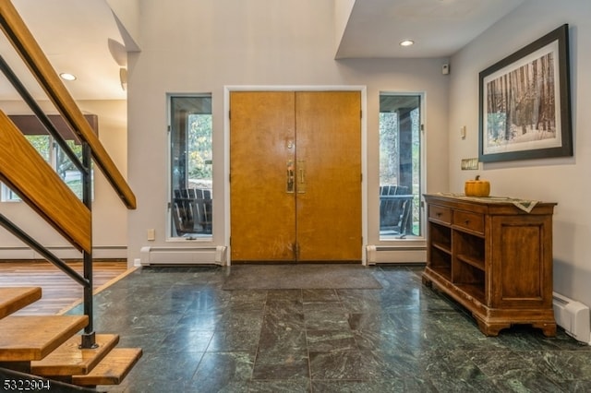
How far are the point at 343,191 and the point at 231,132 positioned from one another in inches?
60.4

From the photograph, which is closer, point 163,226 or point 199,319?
point 199,319

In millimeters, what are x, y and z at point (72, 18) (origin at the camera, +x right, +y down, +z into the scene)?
(-2293, -1828, 3416)

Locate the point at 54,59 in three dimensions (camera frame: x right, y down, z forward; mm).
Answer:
(-2891, -1648, 3992)

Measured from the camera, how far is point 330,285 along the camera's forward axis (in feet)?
10.7

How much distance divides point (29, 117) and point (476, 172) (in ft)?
19.5

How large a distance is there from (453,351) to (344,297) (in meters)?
1.07

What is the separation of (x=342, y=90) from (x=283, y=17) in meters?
1.10

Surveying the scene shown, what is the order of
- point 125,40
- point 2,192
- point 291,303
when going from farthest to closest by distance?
point 2,192 → point 125,40 → point 291,303

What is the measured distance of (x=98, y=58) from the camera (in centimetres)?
403

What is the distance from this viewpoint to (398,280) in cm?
341

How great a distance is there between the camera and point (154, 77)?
155 inches

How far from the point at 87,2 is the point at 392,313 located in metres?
4.03

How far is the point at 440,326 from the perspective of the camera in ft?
7.71

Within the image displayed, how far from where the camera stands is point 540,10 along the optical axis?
2.50 metres

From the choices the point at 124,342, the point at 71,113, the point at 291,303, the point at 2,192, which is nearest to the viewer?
the point at 71,113

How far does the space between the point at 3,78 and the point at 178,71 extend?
8.01 feet

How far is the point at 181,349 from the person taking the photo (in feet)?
6.63

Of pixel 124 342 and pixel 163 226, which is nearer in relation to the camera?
pixel 124 342

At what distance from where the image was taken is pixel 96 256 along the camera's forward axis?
16.0 feet

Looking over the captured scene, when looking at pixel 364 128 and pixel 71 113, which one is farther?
pixel 364 128

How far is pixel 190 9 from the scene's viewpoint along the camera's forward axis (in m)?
3.91

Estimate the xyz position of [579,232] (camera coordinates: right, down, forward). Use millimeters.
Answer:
(1870, 240, 2188)
